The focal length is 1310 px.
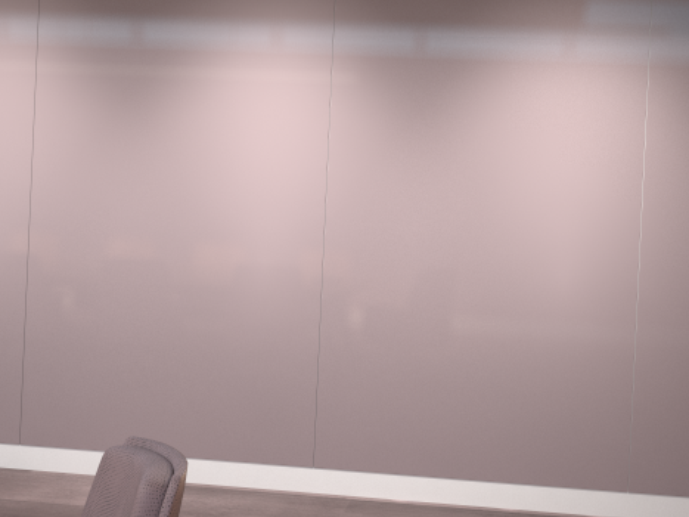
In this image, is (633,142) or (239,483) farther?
(239,483)

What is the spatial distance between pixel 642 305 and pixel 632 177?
618mm

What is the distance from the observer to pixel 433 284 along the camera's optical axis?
21.3ft

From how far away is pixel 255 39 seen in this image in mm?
6583

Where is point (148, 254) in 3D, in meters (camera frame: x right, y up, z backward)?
(-1.00, 0.02, -6.73)

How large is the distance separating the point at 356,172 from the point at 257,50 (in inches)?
31.3

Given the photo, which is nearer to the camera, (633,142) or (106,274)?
(633,142)

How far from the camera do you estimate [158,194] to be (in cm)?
671

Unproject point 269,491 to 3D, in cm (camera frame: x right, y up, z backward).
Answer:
(-38, -117, -666)

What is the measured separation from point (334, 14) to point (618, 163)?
62.7 inches

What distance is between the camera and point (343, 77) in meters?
6.52

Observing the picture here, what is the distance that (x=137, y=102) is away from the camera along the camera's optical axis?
22.0ft

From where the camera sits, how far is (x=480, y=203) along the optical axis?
6443 millimetres

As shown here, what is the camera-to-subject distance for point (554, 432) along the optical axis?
6442 millimetres

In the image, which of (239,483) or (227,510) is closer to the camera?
(227,510)

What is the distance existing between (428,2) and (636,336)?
1928mm

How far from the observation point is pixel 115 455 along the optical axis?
9.94ft

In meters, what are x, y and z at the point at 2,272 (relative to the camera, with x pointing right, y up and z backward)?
(-1.78, -0.07, -6.86)

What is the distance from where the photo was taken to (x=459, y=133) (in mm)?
6441

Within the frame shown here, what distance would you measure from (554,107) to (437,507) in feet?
6.70

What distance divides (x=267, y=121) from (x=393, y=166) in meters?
0.68
